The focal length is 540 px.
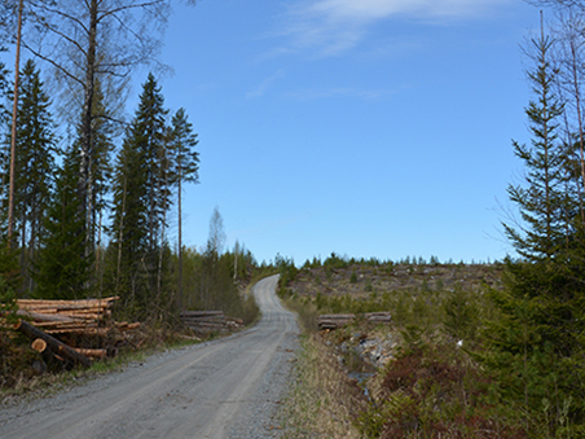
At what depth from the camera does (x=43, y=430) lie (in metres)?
6.94

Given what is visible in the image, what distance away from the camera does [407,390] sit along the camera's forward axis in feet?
35.2

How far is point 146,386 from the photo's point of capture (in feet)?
35.3

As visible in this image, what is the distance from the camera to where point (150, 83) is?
112ft

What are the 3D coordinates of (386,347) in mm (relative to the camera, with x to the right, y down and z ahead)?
(3416, 4772, 20329)

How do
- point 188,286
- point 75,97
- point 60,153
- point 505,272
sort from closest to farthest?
1. point 505,272
2. point 75,97
3. point 60,153
4. point 188,286

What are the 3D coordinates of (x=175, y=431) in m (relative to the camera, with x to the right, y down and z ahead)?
(-1.66, 2.99, 7.38)

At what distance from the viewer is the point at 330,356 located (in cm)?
1801

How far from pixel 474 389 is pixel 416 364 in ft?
10.1

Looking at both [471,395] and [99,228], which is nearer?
[471,395]

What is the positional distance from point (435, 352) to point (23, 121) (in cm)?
2887

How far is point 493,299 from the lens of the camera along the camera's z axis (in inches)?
363

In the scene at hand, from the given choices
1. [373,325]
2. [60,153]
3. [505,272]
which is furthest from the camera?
[60,153]

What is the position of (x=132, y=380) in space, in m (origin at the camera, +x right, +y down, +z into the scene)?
(-3.58, 3.59, 11.66)

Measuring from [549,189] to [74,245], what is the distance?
47.2ft

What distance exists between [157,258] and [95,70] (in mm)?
18953

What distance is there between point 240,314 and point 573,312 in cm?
3313

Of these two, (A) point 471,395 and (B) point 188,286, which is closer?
(A) point 471,395

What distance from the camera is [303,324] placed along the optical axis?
35.4m

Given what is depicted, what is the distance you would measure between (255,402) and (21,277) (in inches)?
270

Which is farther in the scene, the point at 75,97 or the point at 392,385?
the point at 75,97

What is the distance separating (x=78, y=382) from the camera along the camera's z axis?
11.3 m

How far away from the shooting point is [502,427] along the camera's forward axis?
258 inches
